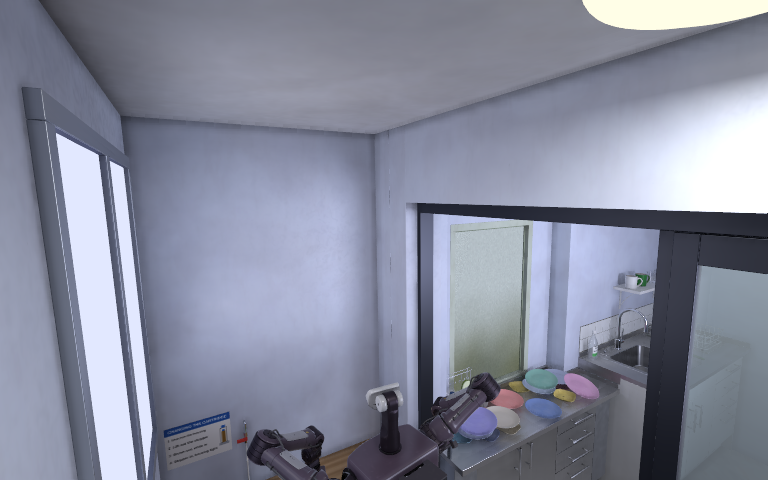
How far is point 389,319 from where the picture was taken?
6.216 ft

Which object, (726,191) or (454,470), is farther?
(454,470)

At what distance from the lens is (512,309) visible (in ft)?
8.58

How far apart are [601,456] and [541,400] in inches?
30.34

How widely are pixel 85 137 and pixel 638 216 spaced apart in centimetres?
121.4

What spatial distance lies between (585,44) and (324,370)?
1730 mm

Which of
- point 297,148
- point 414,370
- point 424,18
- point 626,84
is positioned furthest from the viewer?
point 414,370

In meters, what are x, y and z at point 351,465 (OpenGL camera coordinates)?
(-0.106, -0.738, -1.177)

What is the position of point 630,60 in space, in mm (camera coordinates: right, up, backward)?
(561, 408, -818)

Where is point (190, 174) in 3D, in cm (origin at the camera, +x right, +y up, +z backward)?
(-79.7, 27.0, -148.0)

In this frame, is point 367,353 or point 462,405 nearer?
point 462,405

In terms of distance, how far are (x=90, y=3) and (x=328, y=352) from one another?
1.64 metres

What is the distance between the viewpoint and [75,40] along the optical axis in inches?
27.31

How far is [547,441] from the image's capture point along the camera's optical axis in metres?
2.25

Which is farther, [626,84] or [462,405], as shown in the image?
[462,405]

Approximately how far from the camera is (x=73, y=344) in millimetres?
506

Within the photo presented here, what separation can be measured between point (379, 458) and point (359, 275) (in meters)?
0.91

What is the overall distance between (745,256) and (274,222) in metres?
1.56

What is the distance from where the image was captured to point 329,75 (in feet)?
3.04

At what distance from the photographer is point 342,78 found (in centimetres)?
95.3

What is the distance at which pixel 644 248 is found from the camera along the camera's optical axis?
3.10 m

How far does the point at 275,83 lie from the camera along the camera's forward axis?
3.234 feet

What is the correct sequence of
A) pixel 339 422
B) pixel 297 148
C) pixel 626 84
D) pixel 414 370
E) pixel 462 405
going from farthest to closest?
pixel 339 422, pixel 414 370, pixel 297 148, pixel 462 405, pixel 626 84
